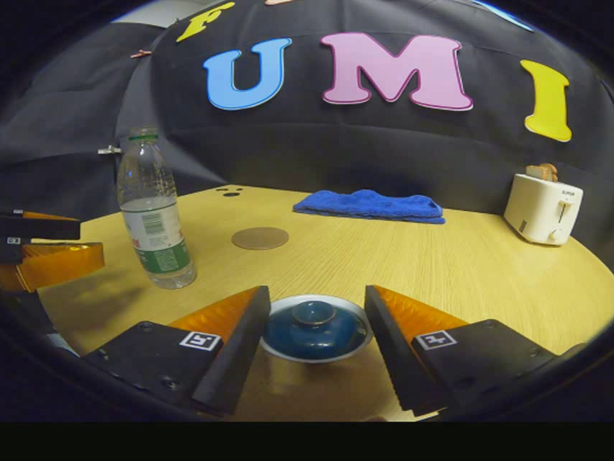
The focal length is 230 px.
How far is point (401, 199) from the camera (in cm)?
59.3
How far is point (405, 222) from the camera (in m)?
0.49
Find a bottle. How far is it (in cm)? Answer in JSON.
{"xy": [153, 220], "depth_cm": 20.2}
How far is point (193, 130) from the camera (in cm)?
74.2
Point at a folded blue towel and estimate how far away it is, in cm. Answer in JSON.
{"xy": [370, 205], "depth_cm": 54.9}
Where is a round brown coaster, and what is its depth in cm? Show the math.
Pixel: (260, 237)
Endpoints: (231, 238), (289, 238)
Span in the image = 289 - 231 = 58 px
Real span: about 10.8 cm
Depth = focal length * real span / span in the image = 230 * 10.8 / 58 = 42.8 cm
